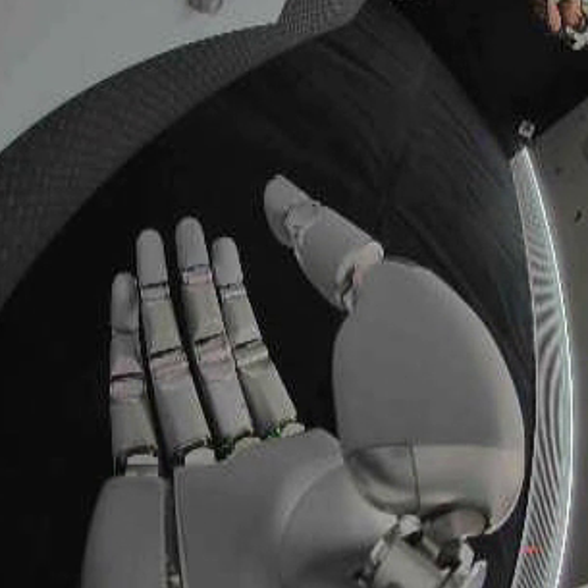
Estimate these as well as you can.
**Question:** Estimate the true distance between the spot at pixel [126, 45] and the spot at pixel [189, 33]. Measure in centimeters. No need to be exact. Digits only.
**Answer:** 6

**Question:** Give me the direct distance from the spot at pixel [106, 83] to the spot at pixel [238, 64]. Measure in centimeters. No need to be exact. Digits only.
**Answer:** 19

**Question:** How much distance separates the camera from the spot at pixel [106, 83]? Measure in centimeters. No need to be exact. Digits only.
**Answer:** 13

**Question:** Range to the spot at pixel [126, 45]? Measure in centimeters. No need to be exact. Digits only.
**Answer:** 12

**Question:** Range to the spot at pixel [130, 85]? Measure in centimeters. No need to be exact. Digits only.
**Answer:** 15

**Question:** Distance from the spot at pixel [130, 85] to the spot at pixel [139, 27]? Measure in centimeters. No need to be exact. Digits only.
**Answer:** 4

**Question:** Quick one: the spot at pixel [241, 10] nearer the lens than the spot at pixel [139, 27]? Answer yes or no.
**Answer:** No.

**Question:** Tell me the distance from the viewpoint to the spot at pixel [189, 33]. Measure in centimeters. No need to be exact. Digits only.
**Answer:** 16

